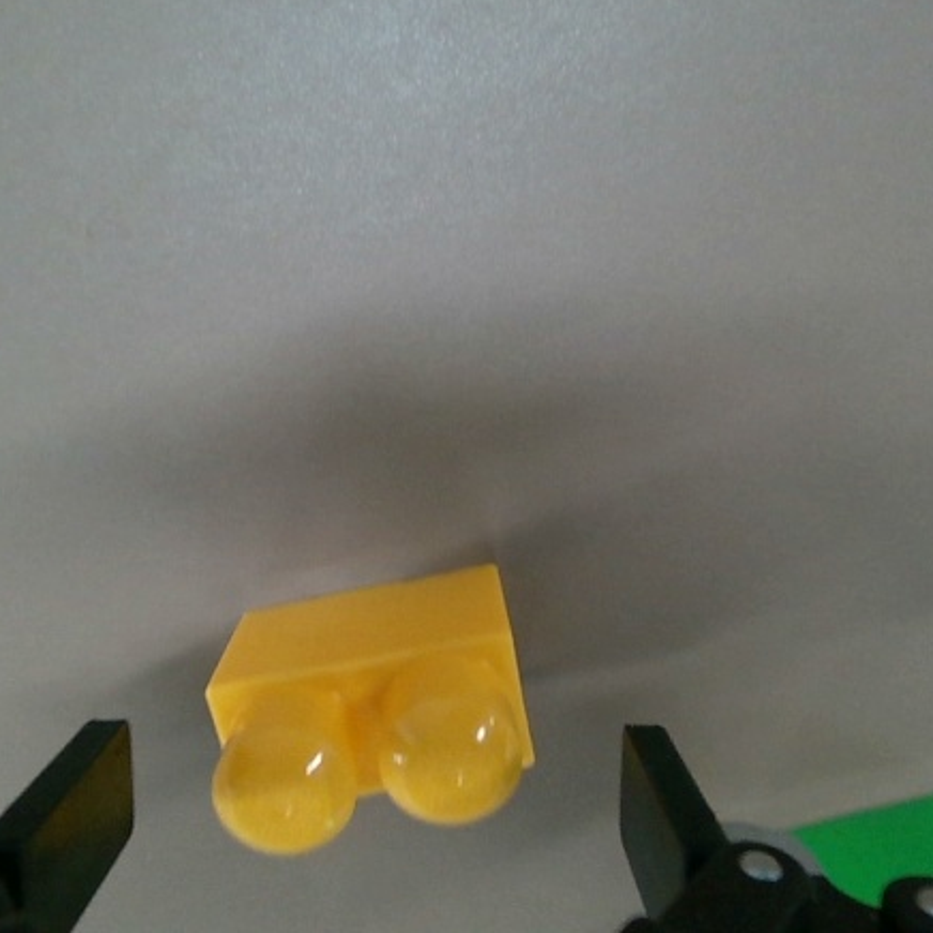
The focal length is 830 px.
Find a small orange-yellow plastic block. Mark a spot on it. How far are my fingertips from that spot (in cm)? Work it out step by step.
Where the fingertips would meet: at (380, 742), depth: about 16.4 cm
Small orange-yellow plastic block: at (347, 696), depth: about 15.5 cm
Ahead = object depth - fingertip depth = 15.5 - 16.4 = -0.9 cm
Right of the fingertips: about -0.6 cm
Down from the fingertips: about -1.2 cm
Distance = sqrt(ahead^2 + right^2 + down^2) = sqrt((-0.9)^2 + (-0.6)^2 + (-1.2)^2) = 1.6 cm
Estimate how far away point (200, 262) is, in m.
0.179
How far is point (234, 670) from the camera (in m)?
0.161
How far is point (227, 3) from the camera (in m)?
0.168
